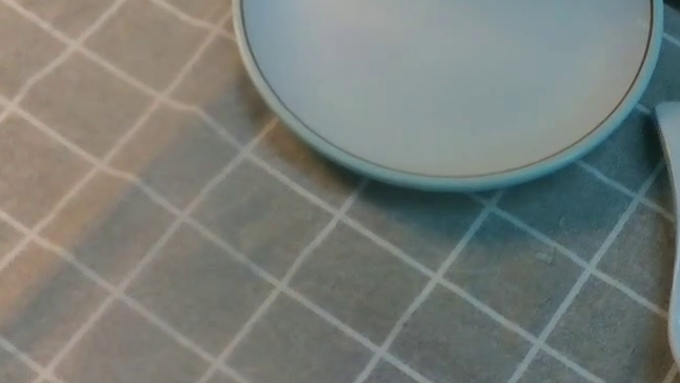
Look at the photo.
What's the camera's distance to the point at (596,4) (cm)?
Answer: roughly 42.0 cm
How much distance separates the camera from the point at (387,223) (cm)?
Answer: roughly 39.0 cm
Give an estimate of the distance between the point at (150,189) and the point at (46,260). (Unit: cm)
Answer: roughly 4.8 cm
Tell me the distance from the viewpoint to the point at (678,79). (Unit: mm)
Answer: roughly 415 mm
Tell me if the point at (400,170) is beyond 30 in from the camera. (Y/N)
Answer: N
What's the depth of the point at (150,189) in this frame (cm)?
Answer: roughly 40.5 cm
